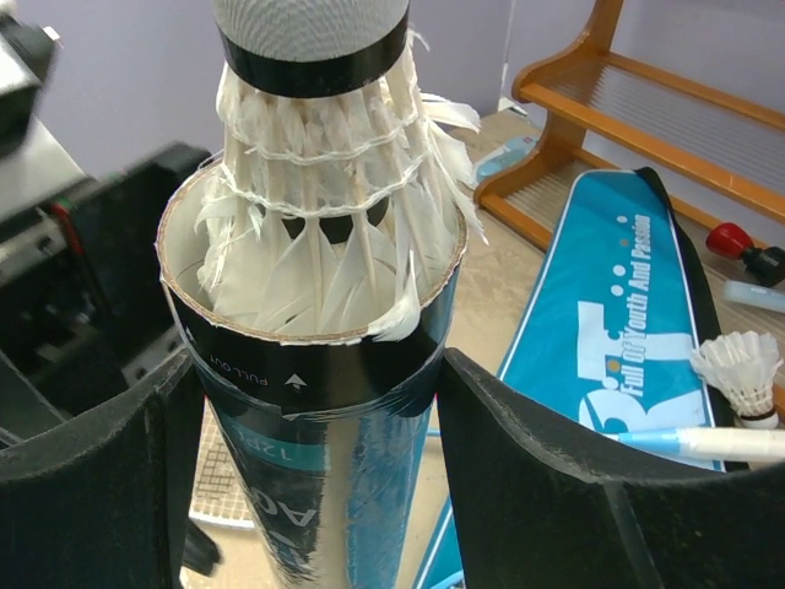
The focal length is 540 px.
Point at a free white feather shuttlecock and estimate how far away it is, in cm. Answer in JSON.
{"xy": [337, 215], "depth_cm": 8.9}
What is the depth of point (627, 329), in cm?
51.7
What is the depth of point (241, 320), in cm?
10.4
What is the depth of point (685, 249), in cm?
55.6
